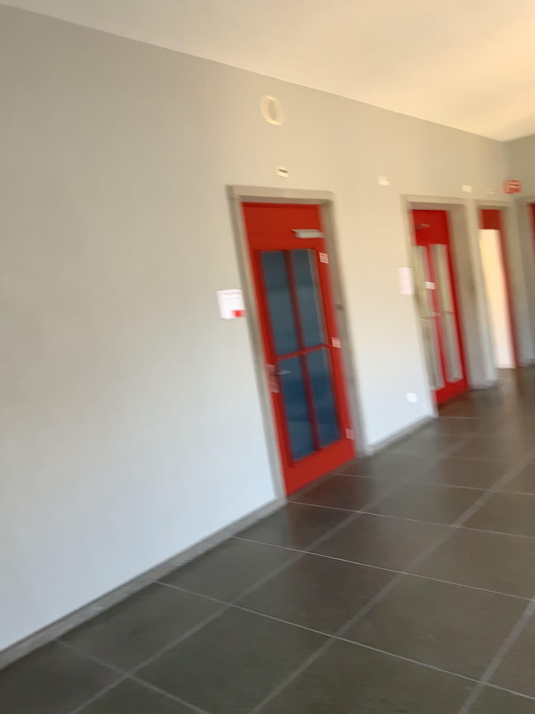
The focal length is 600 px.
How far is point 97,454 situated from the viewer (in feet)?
11.2

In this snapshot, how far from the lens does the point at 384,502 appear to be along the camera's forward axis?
4332 mm

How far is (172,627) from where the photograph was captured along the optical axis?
9.98 ft

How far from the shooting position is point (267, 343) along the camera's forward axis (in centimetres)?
462

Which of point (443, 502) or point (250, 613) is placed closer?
point (250, 613)

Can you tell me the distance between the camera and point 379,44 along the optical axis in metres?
4.28

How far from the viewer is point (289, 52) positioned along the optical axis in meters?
4.40

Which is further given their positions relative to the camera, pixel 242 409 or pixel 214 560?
pixel 242 409

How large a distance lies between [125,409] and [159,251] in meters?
1.05

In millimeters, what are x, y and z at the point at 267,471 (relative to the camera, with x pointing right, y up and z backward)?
(10, -934, -4555)

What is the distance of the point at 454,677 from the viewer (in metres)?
2.37

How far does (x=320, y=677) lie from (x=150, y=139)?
3.20m

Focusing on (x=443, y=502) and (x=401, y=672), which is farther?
(x=443, y=502)

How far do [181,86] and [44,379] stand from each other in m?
2.23

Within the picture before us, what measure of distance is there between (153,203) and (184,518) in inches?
80.8

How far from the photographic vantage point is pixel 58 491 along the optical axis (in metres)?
3.23

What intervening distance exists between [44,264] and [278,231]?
214cm

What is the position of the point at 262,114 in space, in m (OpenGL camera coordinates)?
(-0.03, 1.86, -4.72)

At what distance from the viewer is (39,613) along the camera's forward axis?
3119mm

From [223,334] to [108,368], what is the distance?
39.2 inches

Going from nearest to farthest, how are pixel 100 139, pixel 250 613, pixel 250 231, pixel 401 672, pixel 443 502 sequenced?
pixel 401 672, pixel 250 613, pixel 100 139, pixel 443 502, pixel 250 231

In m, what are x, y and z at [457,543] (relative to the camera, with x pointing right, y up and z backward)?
(1.12, -1.14, -3.50)

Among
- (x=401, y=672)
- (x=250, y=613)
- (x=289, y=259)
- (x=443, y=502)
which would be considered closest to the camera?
(x=401, y=672)
